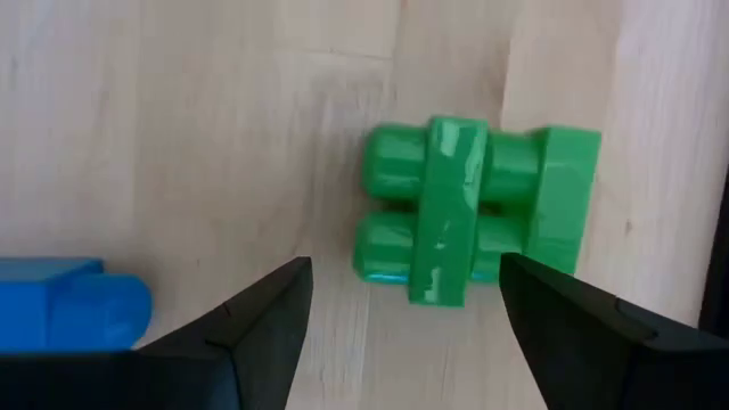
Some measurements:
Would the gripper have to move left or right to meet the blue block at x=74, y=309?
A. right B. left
B.
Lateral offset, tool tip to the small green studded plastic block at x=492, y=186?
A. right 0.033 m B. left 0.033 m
A.
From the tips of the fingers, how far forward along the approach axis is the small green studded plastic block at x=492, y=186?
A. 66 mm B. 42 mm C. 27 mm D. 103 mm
C.
